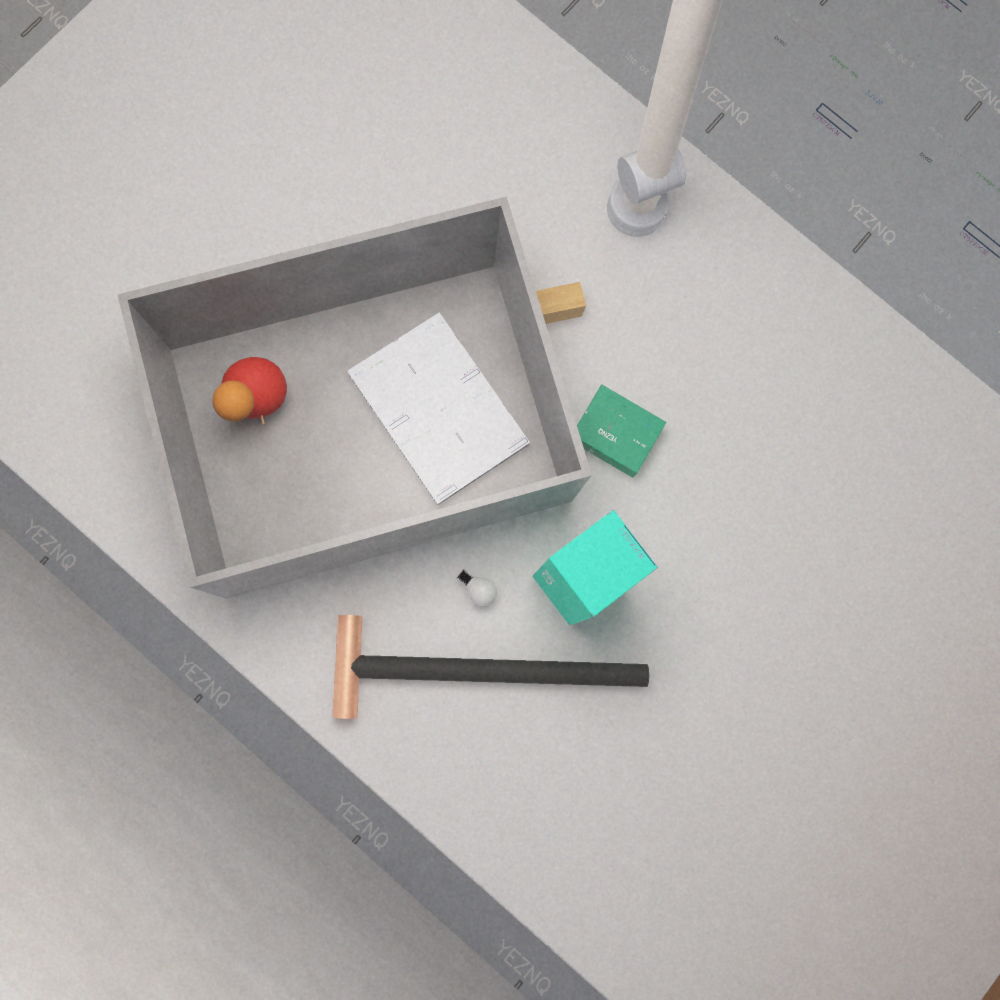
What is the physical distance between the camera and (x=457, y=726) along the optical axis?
1163mm

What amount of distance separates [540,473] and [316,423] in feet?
0.855

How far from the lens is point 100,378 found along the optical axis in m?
1.203

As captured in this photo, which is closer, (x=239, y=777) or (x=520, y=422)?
(x=520, y=422)

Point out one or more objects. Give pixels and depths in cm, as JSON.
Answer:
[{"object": "bulb", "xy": [479, 589], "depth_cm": 115.6}, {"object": "book", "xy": [438, 408], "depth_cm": 120.2}]

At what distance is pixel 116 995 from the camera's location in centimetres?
81.4

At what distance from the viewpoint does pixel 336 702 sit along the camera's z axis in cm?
113.7

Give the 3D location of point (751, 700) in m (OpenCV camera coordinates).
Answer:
(0.281, 0.224, 1.183)

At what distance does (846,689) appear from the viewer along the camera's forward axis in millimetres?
1190

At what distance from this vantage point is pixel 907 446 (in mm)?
1238

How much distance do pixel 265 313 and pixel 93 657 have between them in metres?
0.780

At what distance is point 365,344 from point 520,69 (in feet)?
1.291

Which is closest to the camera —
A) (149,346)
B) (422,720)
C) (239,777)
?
(149,346)

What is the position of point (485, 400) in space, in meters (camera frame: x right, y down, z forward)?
(-0.016, -0.113, 1.206)

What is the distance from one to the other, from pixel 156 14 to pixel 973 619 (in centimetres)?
119.7

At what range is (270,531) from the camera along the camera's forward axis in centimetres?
118.3

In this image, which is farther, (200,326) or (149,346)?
(200,326)

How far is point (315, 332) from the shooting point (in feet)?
4.006
